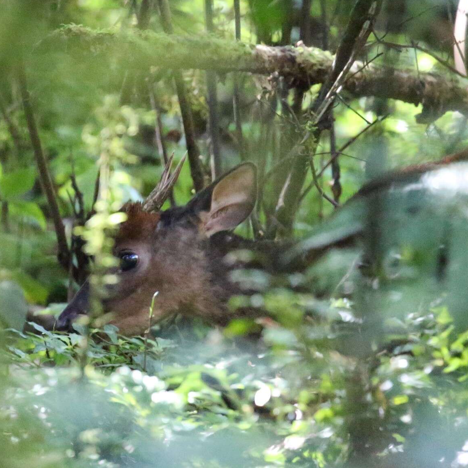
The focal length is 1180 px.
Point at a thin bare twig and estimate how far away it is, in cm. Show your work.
Position in the image: (44, 172)
Opposite edges: (18, 67), (67, 268)
Size in pixels = sqrt((67 - 18)^2 + (268 - 67)^2) = 207 px
Actual size ≈ 25.6 cm
Depth = focal length * actual size / size in pixels = 1180 * 25.6 / 207 = 145.9 cm
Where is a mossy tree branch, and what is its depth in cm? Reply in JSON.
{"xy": [301, 71], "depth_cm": 141.3}
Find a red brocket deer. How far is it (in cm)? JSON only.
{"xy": [226, 202], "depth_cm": 148.6}
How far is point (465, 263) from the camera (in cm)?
79.5
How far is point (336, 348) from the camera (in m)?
0.850
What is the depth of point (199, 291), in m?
1.491
